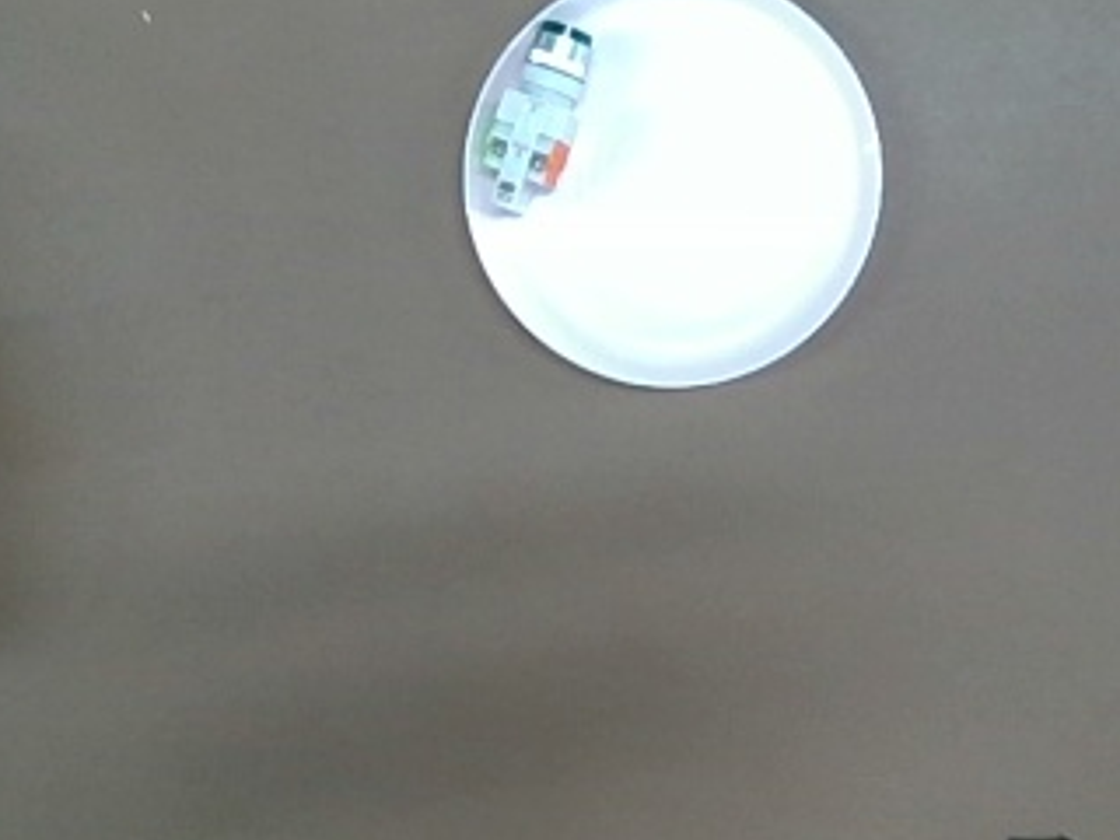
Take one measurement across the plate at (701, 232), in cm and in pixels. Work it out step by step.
Actual size ≈ 18.5 cm
Edges: (463, 176), (880, 176)
Apparent size = 880 − 463 = 417 px
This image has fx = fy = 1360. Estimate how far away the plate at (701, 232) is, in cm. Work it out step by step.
Depth = focal length × actual size / apparent size = 1360 × 18.5 / 417 = 60.3 cm
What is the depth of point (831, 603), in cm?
62.8
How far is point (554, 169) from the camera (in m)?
0.59
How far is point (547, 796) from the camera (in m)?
0.64
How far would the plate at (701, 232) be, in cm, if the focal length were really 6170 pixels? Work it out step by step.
Depth = focal length × actual size / apparent size = 6170 × 18.5 / 417 = 273.7 cm
